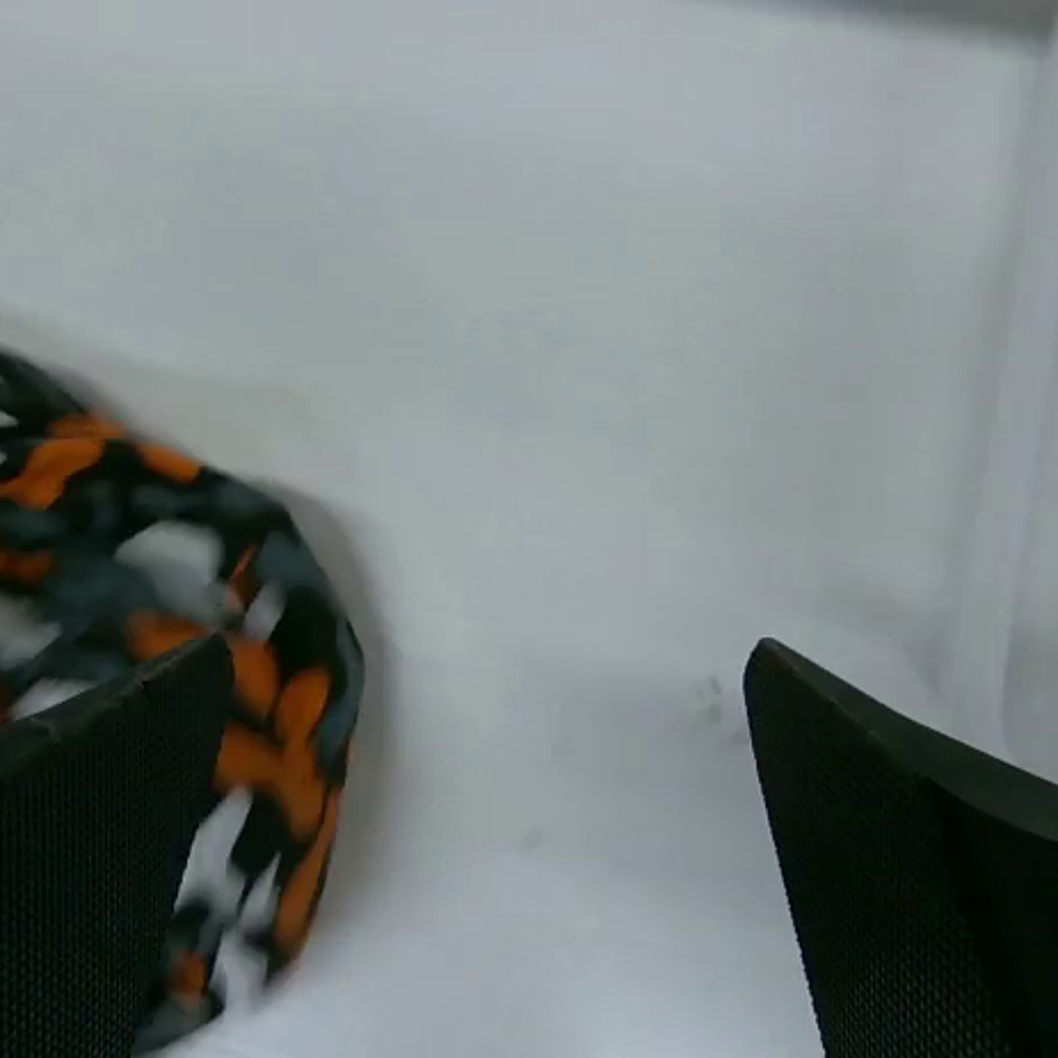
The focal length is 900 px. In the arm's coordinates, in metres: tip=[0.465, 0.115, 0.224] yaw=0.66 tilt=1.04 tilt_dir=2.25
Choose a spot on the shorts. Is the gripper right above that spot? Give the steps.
Shorts: at (44, 515)
Where the gripper would land: (523, 680)
Error right in the image ≈ -0.172 m
Error up in the image ≈ 0.057 m
Image right, in the arm's axes = (cos(yaw), sin(yaw)) = (cos(0.66), sin(0.66)) = (0.790, 0.613)
Image up, in the arm's axes = (-sin(yaw), cos(yaw)) = (-0.613, 0.790)
Move = error right × image right + error up × image up = -0.172 × (0.790, 0.613) + 0.057 × (-0.613, 0.790) = (-0.171, -0.060) m
Goal = tip + move = (0.465, 0.115) + (-0.171, -0.060) = (0.294, 0.055) m
Distance to move = √((-0.171)² + (-0.060)²) = 0.181 m
Lined up (within 0.02 m)? 0.181 ≥ 0.02, so no
